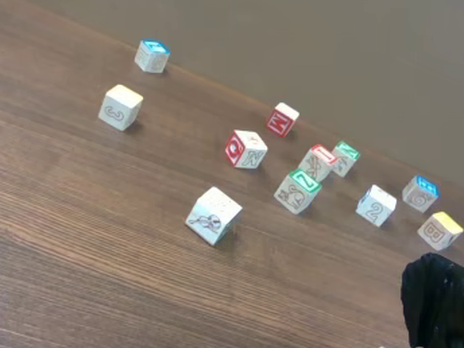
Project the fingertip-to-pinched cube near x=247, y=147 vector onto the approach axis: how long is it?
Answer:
Around 13 inches.
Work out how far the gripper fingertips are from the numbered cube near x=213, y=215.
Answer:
Around 10 inches.
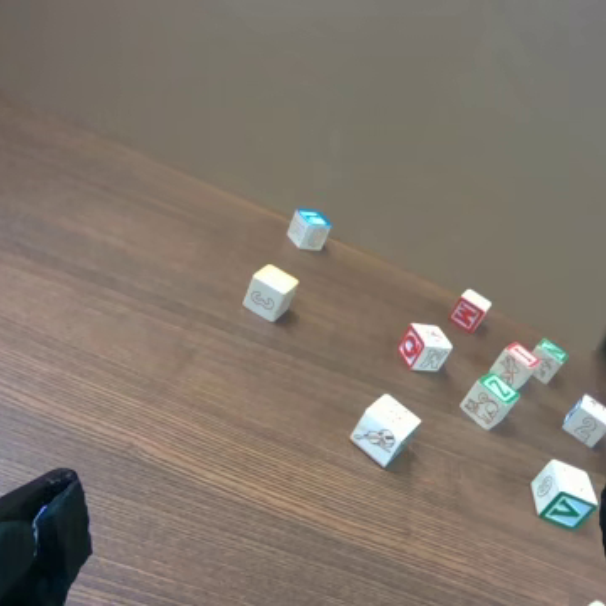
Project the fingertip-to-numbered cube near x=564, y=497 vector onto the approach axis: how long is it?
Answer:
Around 8 inches.
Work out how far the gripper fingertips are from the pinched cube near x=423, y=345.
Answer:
Around 14 inches.
